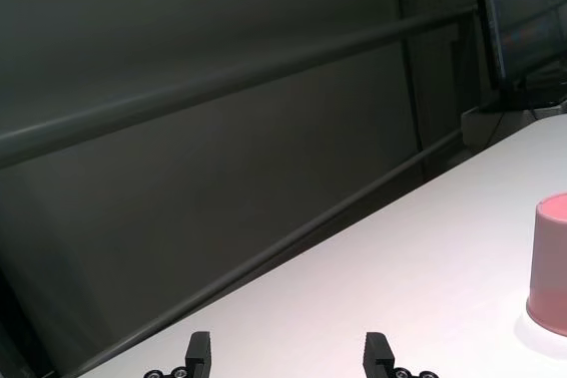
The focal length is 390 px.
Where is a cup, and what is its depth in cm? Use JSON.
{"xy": [563, 262], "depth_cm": 24.0}
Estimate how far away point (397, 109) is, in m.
1.346
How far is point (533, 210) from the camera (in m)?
0.435
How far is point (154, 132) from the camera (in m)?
0.818
